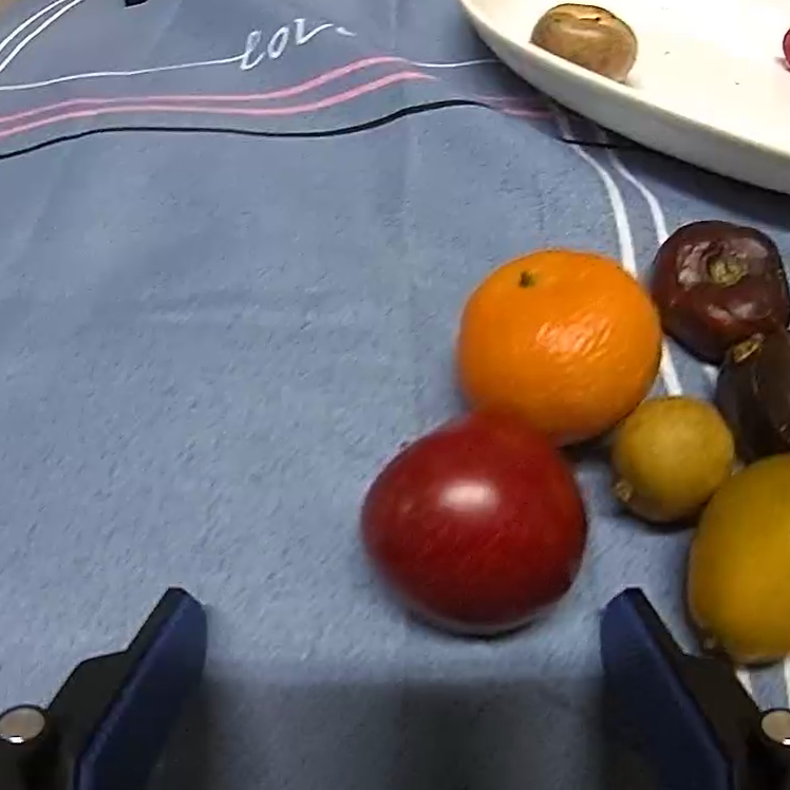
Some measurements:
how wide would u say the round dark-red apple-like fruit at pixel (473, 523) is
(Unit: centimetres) It's about 3.6 cm across.
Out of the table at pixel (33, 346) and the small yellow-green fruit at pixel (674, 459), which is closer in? The nearer one is the small yellow-green fruit.
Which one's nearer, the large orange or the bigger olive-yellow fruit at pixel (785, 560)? the bigger olive-yellow fruit
